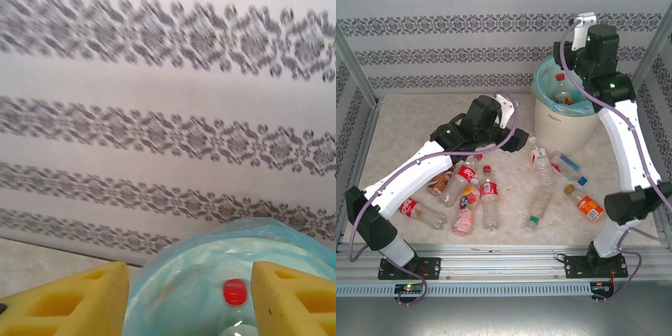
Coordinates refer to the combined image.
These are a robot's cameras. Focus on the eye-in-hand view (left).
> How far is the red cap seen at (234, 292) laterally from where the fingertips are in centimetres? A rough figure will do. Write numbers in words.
right: five centimetres
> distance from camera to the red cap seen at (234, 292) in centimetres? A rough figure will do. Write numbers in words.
thirty-two centimetres
